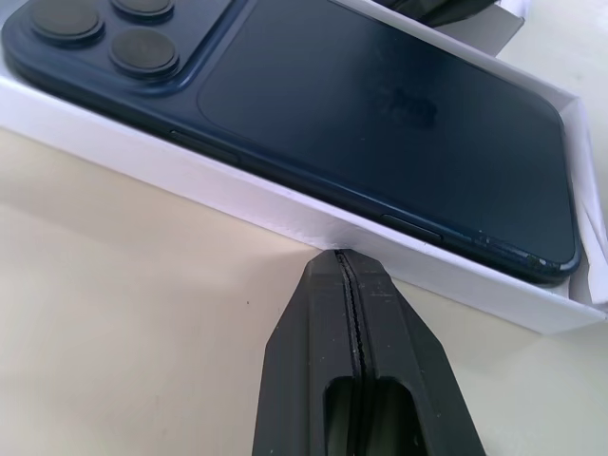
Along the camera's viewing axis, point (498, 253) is 3.5 inches out.
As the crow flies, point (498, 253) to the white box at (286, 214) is 2.0 inches.
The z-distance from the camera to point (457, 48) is 5.1 inches.
